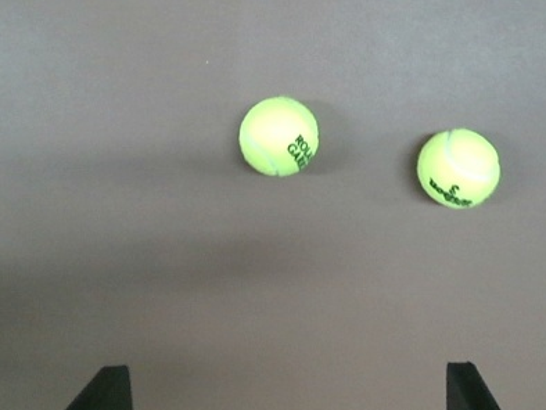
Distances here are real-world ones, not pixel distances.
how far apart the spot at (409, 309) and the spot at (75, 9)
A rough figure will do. about 42 centimetres
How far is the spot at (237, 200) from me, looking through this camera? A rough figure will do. about 51 centimetres
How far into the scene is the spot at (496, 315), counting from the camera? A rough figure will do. about 50 centimetres
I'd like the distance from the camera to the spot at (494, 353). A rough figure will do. about 51 centimetres
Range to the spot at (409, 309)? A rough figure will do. about 51 centimetres
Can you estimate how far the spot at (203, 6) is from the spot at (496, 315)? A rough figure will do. about 40 centimetres
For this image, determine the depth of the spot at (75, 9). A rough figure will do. about 49 centimetres
